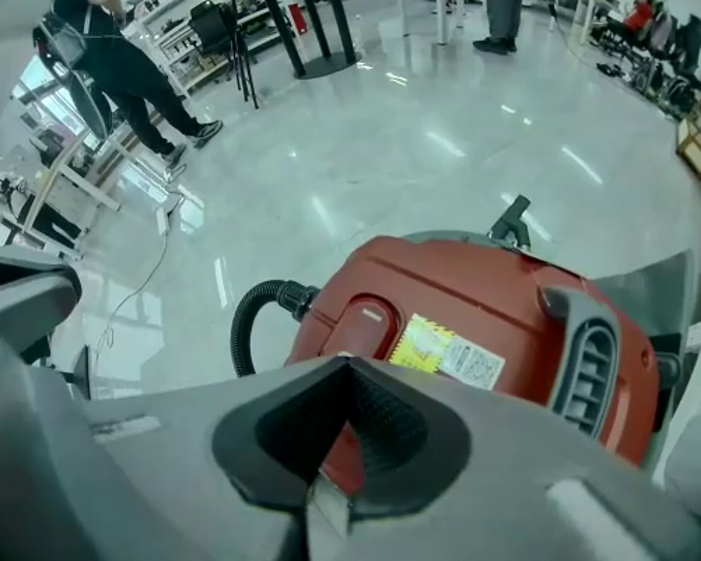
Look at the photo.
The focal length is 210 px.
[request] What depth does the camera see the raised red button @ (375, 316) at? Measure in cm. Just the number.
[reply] 12.4
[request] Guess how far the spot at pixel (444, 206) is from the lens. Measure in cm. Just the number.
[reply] 59.0
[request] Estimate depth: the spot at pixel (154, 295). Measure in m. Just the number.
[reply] 0.783
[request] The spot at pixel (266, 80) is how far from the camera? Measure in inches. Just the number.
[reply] 51.9
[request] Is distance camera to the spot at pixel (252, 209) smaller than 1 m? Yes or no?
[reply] Yes.
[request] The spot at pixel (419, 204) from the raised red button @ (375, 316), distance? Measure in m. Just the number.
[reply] 0.583
